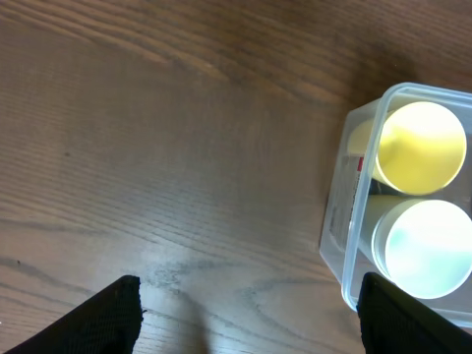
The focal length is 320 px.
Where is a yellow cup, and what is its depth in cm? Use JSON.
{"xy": [421, 155], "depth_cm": 29.7}
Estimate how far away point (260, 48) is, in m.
0.323
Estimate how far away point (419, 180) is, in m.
0.277
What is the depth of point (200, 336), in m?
0.347
